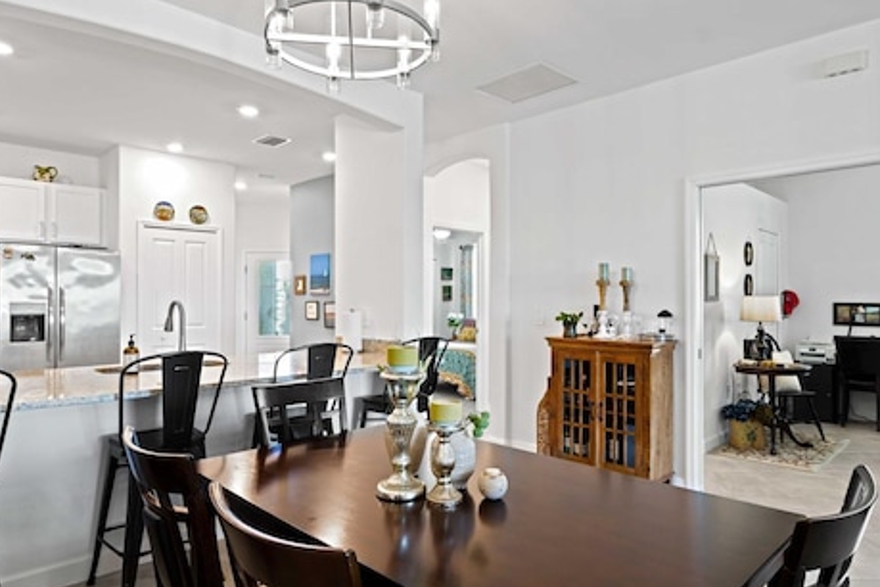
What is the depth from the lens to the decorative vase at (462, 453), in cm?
164.7
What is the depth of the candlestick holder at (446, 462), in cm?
158.8
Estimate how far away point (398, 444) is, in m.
1.69
